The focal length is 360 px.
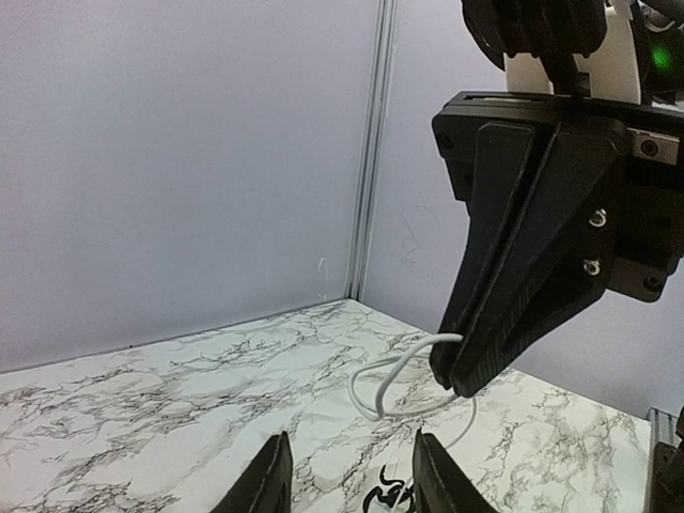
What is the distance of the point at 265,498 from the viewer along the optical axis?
2.56 inches

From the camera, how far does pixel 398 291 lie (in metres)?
0.84

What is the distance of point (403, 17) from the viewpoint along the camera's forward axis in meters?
0.72

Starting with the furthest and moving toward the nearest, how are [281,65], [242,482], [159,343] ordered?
[281,65]
[159,343]
[242,482]

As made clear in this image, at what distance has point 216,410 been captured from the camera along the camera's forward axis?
0.41 meters

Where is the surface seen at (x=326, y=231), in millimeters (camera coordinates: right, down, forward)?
(-49, -73, 807)

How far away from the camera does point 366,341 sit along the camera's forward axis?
65.3cm

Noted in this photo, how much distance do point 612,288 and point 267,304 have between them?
0.69 meters

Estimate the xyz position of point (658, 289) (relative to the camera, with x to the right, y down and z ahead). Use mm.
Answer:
(111, 9, 96)

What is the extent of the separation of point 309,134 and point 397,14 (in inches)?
15.76

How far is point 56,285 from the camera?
423mm

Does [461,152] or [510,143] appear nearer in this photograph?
[510,143]

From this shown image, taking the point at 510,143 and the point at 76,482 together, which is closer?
the point at 510,143

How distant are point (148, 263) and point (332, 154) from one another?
0.44 meters

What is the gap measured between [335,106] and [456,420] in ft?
2.11

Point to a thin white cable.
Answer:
[357, 383]

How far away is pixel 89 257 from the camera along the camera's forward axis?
45.6 centimetres

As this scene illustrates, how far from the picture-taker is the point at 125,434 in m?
0.33
